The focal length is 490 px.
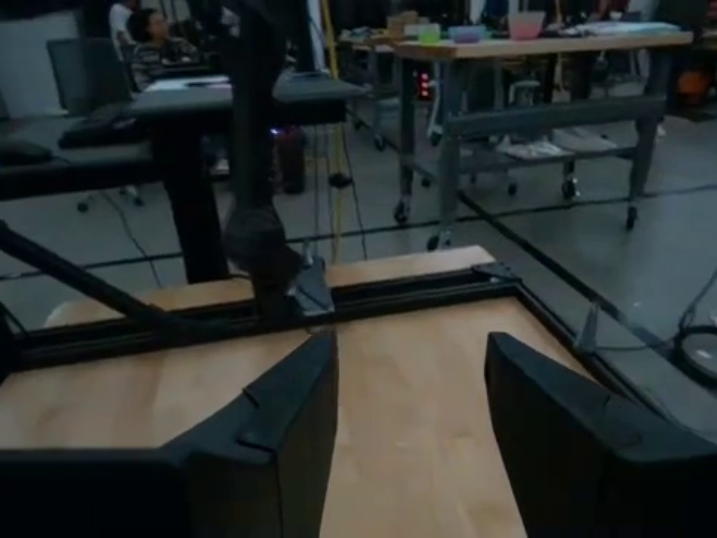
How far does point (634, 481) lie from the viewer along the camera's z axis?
5.3cm

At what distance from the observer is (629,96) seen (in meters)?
2.52

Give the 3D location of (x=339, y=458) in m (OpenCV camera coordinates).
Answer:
(-0.019, 0.190, 0.488)

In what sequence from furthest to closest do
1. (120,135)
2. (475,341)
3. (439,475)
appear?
(120,135), (475,341), (439,475)

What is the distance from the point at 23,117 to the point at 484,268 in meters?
5.30

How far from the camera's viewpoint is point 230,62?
1.826ft

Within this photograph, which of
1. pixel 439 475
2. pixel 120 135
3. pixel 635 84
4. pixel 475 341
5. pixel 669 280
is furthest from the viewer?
pixel 635 84

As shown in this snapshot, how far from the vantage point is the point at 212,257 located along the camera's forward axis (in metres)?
1.05

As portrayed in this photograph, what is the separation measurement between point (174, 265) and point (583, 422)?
2791 mm

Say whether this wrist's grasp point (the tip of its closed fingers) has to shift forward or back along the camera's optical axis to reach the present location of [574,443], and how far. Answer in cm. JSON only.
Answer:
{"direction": "back", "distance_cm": 4.3}

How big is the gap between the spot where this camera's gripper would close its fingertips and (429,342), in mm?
559

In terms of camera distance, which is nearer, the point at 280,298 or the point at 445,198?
the point at 280,298

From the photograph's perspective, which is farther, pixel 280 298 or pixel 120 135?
pixel 120 135

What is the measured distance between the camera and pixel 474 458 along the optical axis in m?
0.48

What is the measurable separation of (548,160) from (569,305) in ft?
3.27

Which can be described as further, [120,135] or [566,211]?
[566,211]

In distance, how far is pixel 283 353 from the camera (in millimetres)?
650

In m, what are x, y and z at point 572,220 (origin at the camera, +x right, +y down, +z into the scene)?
(1.301, -0.294, 2.938)

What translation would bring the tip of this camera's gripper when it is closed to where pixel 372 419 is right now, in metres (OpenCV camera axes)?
(0.005, 0.146, 0.423)

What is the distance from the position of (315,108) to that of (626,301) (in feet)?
5.76

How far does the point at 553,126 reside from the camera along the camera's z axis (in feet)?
8.13

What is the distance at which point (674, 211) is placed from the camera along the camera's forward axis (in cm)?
300.1

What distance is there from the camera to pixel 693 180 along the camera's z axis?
346.4 cm

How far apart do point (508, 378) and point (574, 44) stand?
254.8cm

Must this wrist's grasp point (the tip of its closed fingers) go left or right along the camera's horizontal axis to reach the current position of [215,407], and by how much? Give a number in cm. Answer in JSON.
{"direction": "left", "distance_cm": 17.6}

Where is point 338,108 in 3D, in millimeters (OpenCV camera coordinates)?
(-40, -321, 971)

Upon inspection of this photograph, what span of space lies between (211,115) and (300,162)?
9.783 feet
